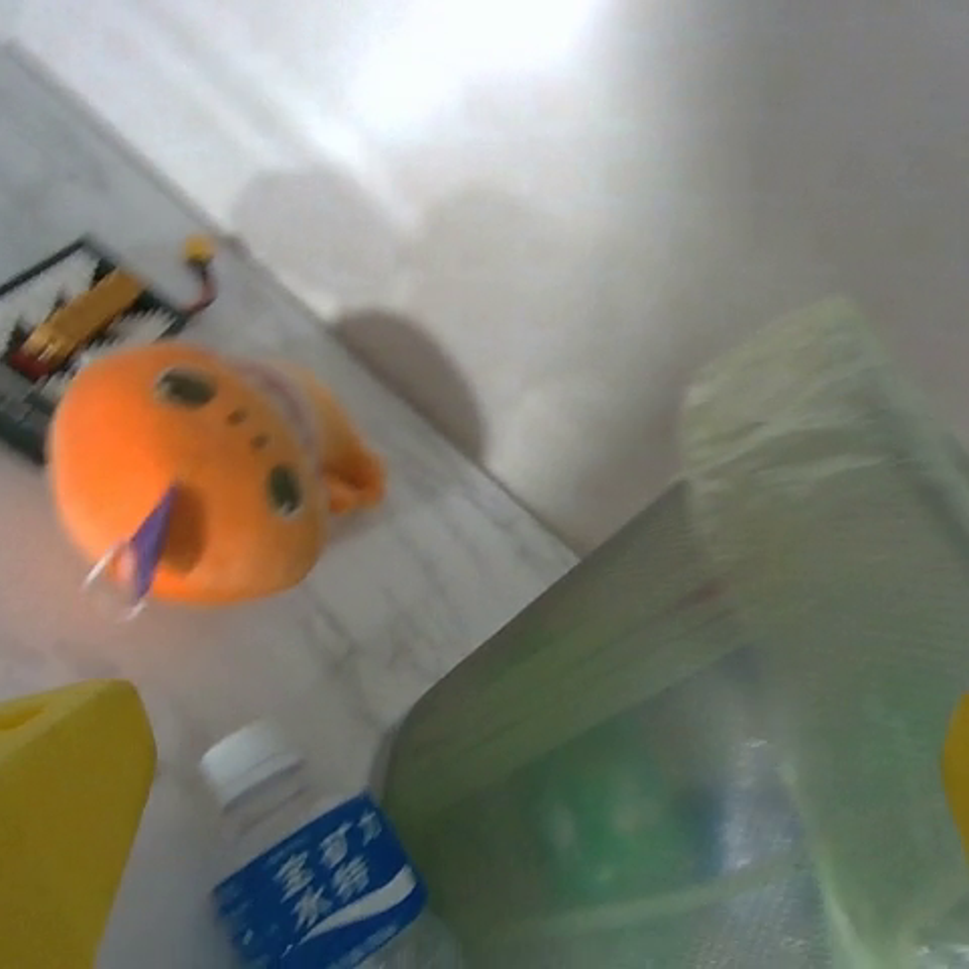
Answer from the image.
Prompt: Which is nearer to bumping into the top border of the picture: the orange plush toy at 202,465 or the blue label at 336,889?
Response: the orange plush toy

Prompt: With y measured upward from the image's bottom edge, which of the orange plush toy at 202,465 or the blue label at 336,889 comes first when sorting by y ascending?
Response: the blue label

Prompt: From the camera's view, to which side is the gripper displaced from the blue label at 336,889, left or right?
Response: right

